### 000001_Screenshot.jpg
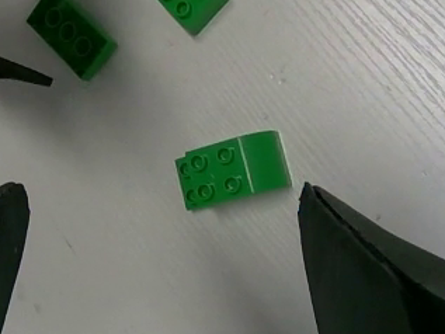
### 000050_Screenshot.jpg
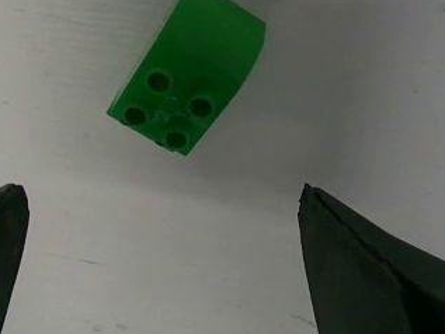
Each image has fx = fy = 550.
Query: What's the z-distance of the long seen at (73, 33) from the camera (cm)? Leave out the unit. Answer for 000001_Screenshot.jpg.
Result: 36.2
